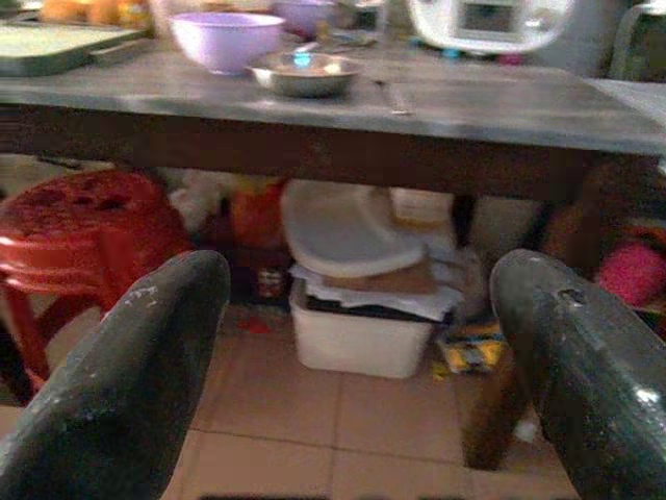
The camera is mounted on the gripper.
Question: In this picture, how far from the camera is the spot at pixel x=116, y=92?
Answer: 44.7 centimetres

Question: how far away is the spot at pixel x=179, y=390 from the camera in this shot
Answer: 7.1 centimetres

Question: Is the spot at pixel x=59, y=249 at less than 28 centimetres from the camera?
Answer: no

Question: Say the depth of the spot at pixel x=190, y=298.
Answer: 7.7 centimetres

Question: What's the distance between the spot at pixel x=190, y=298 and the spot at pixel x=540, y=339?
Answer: 6.5 centimetres

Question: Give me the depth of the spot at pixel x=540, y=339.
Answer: 7.8 centimetres

